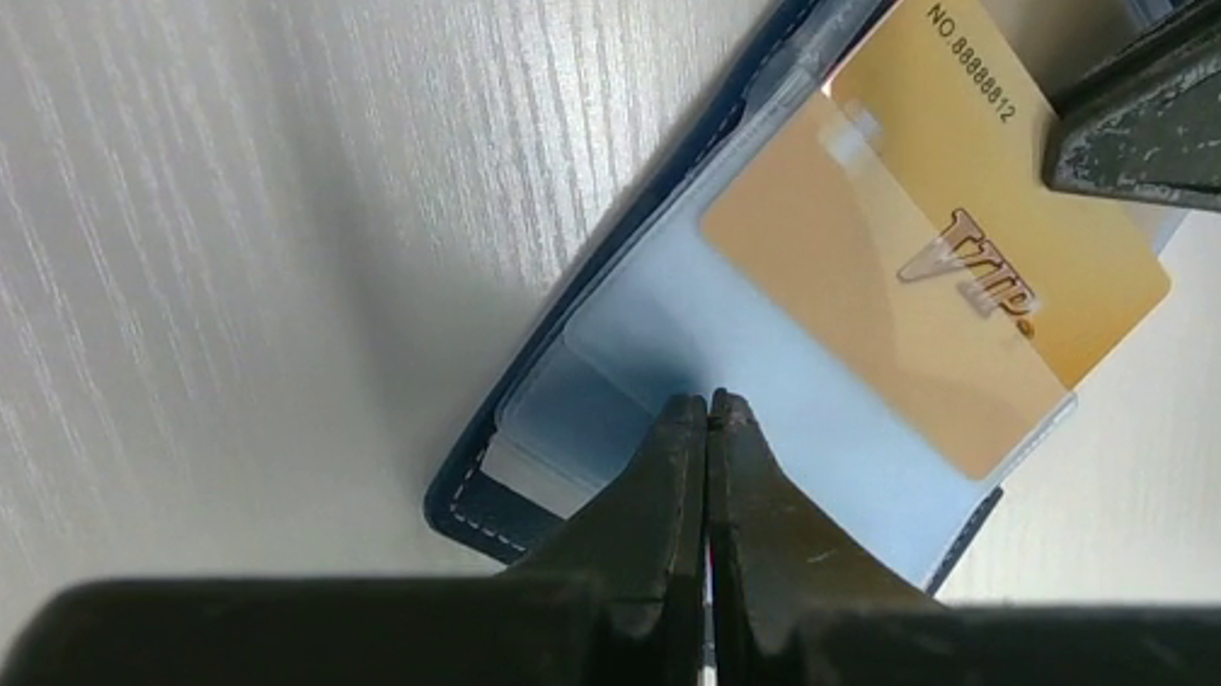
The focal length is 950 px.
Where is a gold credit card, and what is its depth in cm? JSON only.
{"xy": [892, 216], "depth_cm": 15.2}
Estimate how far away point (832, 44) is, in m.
0.143
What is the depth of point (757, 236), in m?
0.145
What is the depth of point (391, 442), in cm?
13.3
